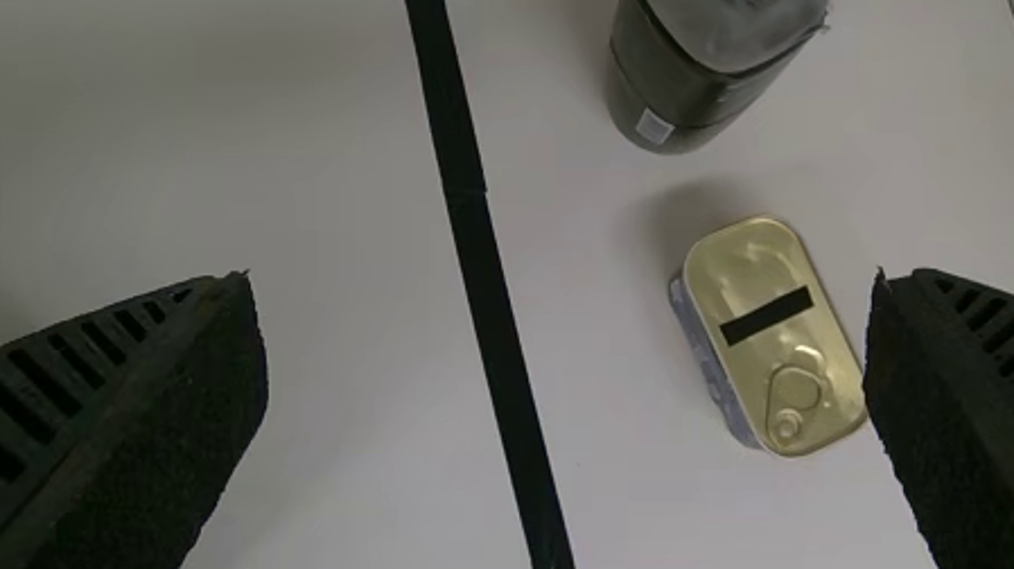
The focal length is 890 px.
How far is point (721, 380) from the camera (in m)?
0.385
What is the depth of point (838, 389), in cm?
37.6
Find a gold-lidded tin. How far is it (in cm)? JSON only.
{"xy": [775, 337], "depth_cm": 37.7}
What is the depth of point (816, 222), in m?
0.440
